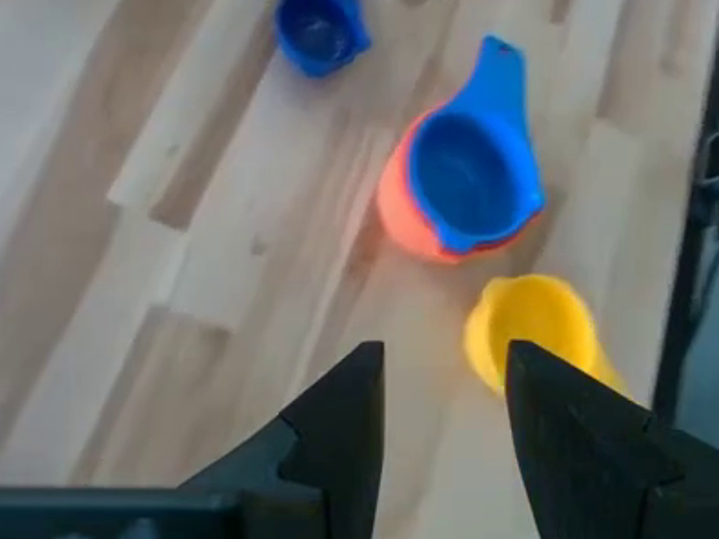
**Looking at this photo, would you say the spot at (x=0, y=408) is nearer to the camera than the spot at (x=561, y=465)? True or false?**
false

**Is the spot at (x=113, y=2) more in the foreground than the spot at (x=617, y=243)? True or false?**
true

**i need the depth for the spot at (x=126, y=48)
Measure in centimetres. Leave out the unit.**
33.7

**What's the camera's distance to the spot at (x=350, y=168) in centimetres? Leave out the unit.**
36.0

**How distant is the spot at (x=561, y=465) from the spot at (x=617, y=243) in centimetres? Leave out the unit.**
36.7

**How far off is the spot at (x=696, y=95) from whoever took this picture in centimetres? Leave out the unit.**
45.9

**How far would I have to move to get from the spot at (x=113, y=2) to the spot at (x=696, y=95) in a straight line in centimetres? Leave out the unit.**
42.9

